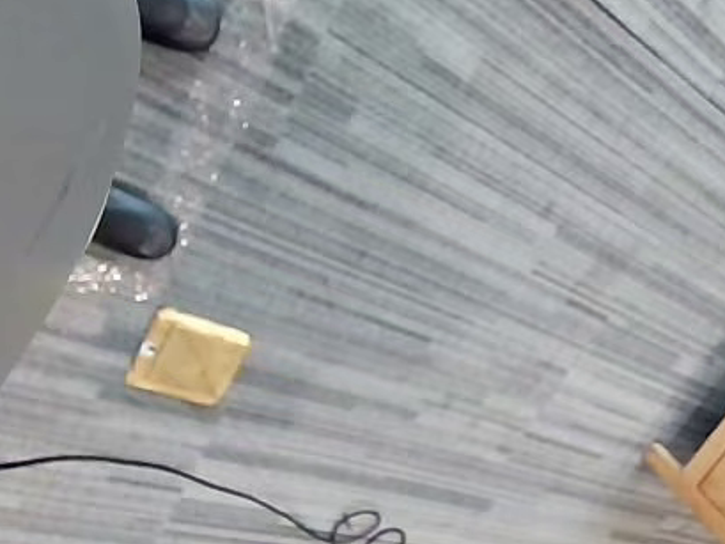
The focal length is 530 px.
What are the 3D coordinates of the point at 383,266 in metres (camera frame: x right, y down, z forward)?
(0.030, -0.007, 0.721)

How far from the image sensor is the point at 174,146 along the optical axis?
606 mm

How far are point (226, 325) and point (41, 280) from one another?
1.836ft

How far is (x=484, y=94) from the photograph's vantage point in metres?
0.651

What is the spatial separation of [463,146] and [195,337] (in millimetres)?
418

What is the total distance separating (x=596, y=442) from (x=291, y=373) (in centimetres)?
60.2

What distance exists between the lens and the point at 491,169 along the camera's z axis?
2.258 feet

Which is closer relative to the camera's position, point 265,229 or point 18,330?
point 18,330

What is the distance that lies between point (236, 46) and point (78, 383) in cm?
45.5

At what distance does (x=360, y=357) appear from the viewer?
0.781 meters

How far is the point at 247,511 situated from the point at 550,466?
21.24 inches

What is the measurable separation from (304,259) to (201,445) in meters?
0.320

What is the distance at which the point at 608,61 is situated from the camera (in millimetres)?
658

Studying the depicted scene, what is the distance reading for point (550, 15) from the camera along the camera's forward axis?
0.618 m

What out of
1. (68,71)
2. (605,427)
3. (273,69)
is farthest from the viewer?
(605,427)

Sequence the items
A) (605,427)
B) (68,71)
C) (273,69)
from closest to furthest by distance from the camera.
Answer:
(68,71) → (273,69) → (605,427)

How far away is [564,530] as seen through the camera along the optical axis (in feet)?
3.514

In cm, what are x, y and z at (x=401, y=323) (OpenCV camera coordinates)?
(5.7, 7.4, 76.9)

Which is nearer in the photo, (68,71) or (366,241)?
(68,71)

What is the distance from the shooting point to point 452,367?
2.706ft

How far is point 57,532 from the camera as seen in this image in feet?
2.659

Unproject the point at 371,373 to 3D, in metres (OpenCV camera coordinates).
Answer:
(0.015, 0.149, 0.798)

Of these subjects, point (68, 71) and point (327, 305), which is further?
point (327, 305)
